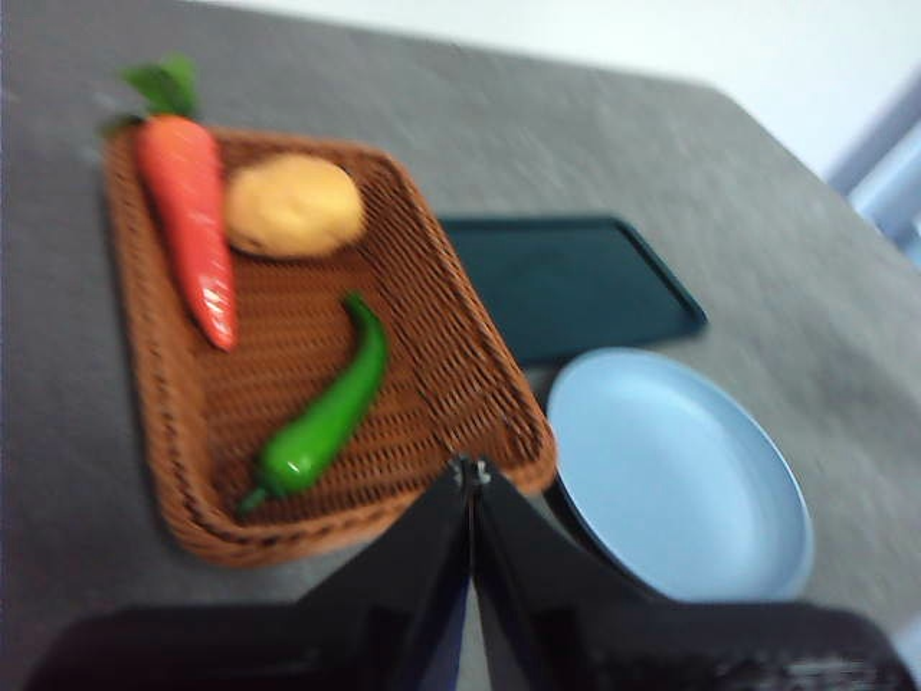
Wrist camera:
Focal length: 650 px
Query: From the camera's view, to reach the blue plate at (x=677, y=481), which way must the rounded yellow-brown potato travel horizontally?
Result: right
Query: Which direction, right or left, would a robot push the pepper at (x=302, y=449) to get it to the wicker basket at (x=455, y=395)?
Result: right
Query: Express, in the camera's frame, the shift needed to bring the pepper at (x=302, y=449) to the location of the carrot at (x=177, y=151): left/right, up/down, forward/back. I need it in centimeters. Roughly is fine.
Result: left 8; up 16; forward 5
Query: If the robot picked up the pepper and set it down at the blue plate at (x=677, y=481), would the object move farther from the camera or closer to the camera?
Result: farther
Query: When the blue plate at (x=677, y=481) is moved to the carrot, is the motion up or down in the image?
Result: up
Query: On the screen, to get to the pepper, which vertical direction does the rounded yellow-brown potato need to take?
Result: down
